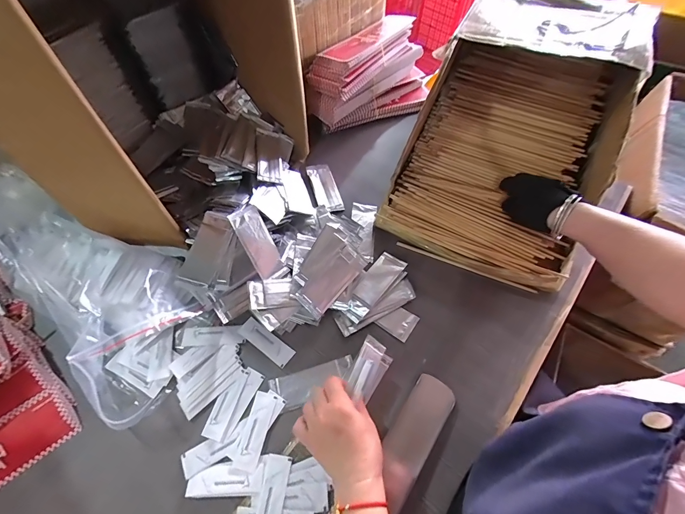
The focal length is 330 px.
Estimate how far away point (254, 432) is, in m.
0.43
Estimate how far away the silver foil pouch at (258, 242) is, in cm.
50.9
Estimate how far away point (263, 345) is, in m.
0.50
